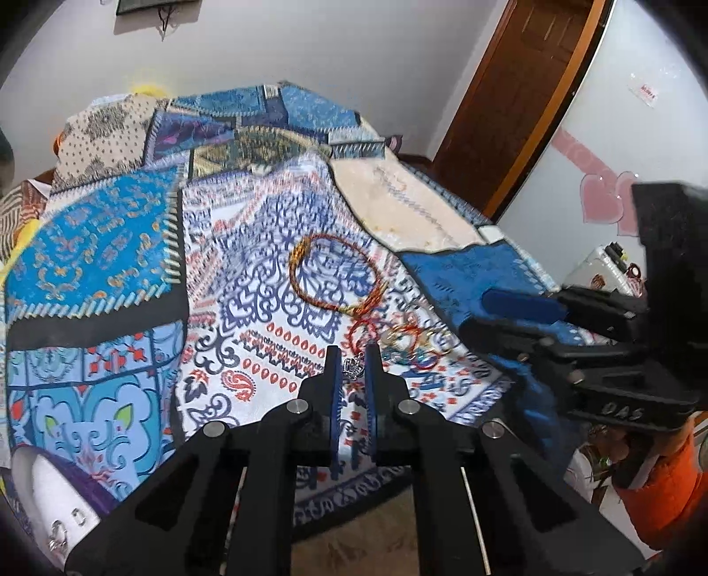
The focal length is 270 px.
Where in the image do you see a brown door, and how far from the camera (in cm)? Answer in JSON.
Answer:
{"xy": [509, 102], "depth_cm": 130.4}

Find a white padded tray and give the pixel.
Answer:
[40,496]

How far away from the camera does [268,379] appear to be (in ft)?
0.41

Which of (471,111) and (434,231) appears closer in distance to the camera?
(434,231)

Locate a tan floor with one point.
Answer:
[354, 545]

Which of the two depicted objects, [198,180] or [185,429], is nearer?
[185,429]

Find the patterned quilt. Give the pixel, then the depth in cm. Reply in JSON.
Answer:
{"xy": [275, 337], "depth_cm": 13.8}

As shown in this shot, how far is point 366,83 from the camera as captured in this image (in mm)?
1343

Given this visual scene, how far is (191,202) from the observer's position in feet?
0.74

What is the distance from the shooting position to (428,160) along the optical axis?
2149 millimetres

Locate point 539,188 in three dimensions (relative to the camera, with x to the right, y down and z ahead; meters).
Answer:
(0.817, -0.431, 0.944)

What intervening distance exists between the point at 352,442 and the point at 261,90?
844mm

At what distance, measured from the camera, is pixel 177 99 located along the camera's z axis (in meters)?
0.44

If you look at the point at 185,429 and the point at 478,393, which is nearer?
the point at 185,429

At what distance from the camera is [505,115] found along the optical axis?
1368mm

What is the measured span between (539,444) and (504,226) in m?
1.29

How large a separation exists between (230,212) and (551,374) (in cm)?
26.8

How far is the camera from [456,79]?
5.074 ft

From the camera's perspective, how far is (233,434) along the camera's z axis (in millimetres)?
68

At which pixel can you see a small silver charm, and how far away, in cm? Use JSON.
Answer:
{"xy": [353, 369], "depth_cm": 14.0}

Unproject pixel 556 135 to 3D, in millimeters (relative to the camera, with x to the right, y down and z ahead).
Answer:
(863, -643, 789)

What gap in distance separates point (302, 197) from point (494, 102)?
198.9cm

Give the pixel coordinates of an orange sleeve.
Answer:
[664,492]
